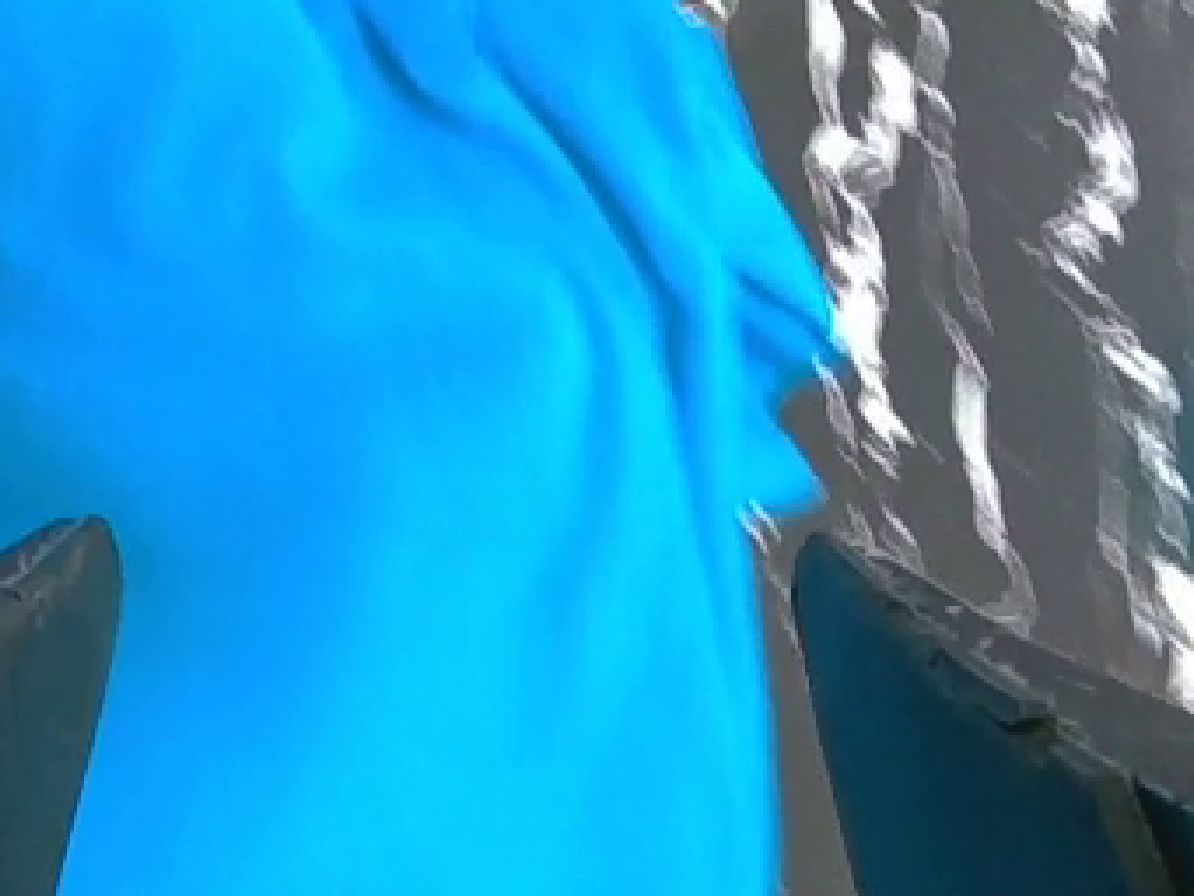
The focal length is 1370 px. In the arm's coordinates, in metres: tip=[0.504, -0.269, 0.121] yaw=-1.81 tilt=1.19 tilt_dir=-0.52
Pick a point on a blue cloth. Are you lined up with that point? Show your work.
Blue cloth: at (316, 229)
Going straight down, the gripper lands at: (240, 599)
Offset right in the image ≈ 0.008 m
Offset up in the image ≈ 0.056 m
Image right, in the arm's axes = (cos(yaw), sin(yaw)) = (cos(-1.81), sin(-1.81)) = (-0.237, -0.972)
Image up, in the arm's axes = (-sin(yaw), cos(yaw)) = (0.972, -0.237)
Move = offset right · image right + offset up · image up = 0.008 · (-0.237, -0.972) + 0.056 · (0.972, -0.237) = (0.053, -0.021) m
New position = tip + move = (0.504, -0.269) + (0.053, -0.021) = (0.557, -0.290) m
Distance to move = √(0.053² + (-0.021)²) = 0.057 m
Lined up (within 0.02 m)? 0.057 ≥ 0.02, so no
